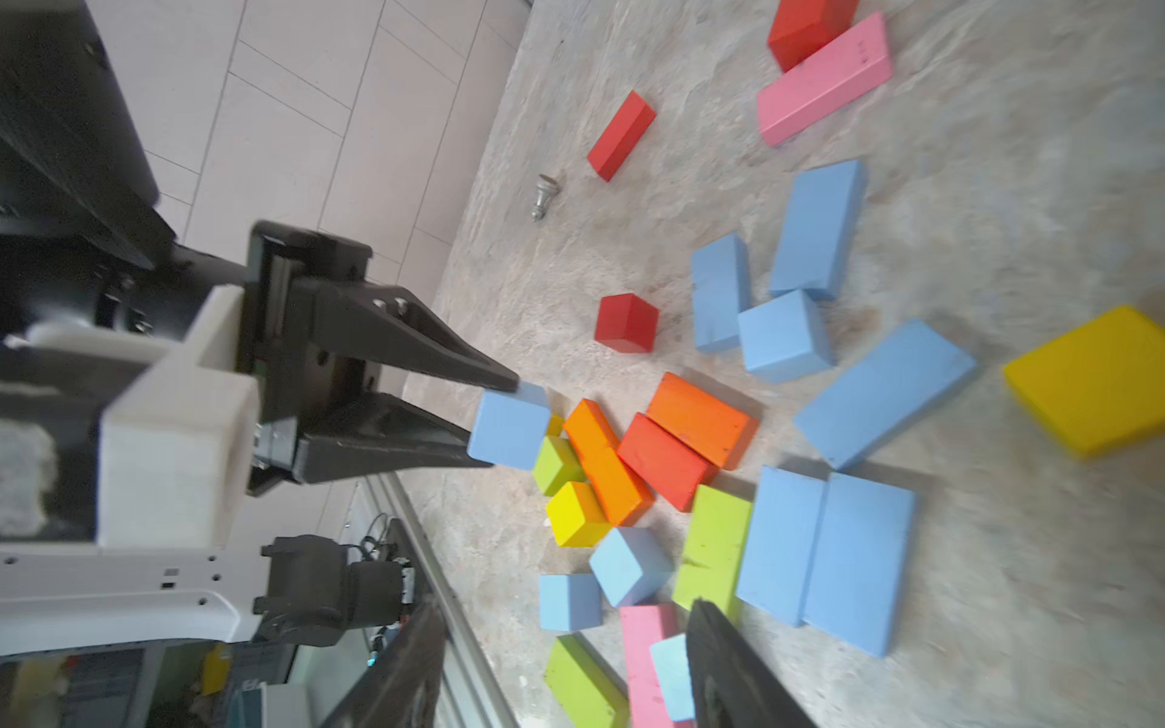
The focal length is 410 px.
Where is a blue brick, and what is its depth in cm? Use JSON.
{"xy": [867, 514], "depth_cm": 16.4}
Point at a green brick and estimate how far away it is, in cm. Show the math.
Location: (556, 468)
Edges: (533, 474), (575, 454)
Size in pixels = sqrt((575 - 533)**2 + (474 - 454)**2) = 47 px
Physical size ~ 3.6 cm
Distance from the camera = focal length * physical size / size in pixels = 410 * 3.6 / 47 = 31.4 cm
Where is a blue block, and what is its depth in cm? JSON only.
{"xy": [916, 365], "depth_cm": 16.1}
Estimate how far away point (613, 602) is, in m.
0.232
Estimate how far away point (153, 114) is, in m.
0.487
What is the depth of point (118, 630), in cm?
30.7
